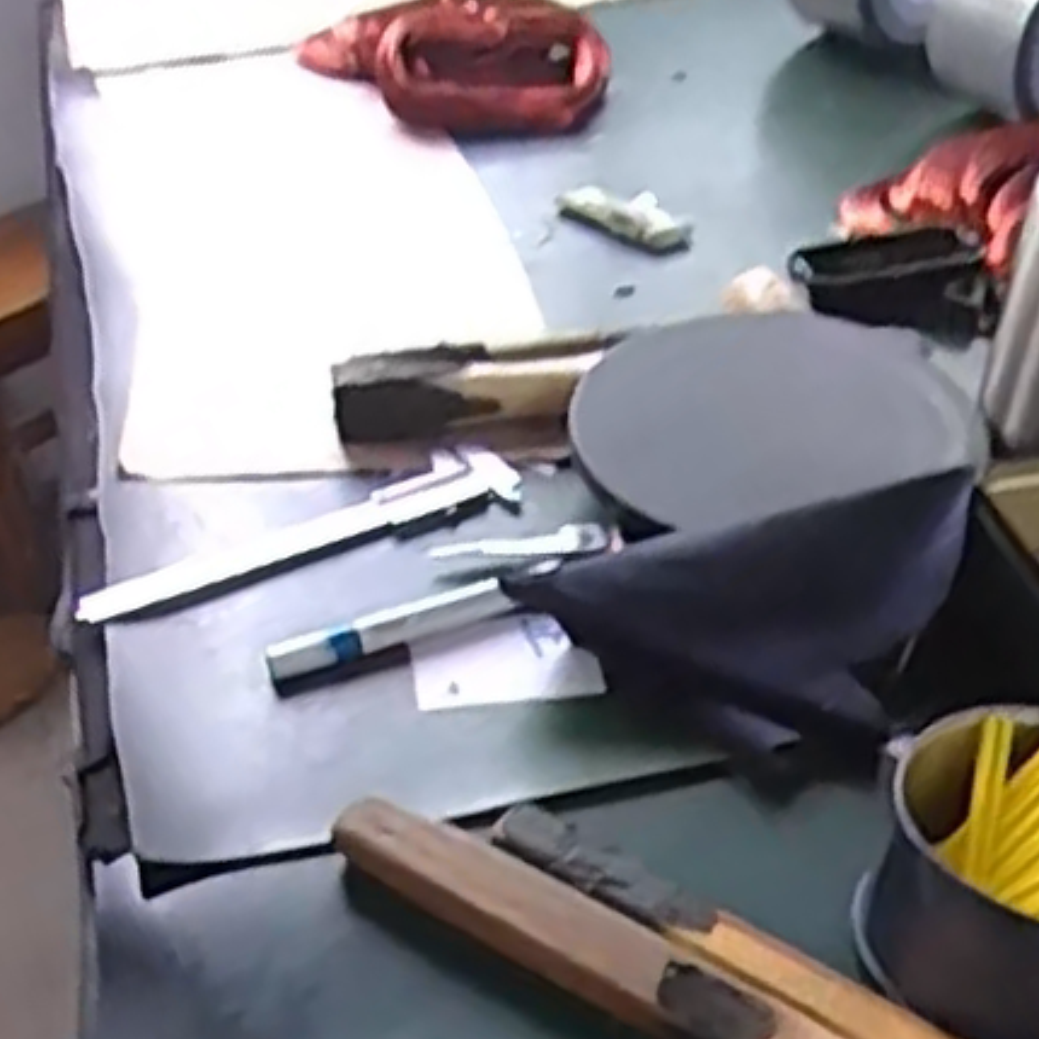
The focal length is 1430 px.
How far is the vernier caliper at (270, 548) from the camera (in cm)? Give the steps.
Opposite edges: (76, 605), (515, 469)
True size ≈ 22.6 cm
Apparent size = √((515 - 76)² + (605 - 469)²) = 460 px
Distance from the camera = focal length × true size / apparent size = 1430 × 22.6 / 460 = 70.3 cm
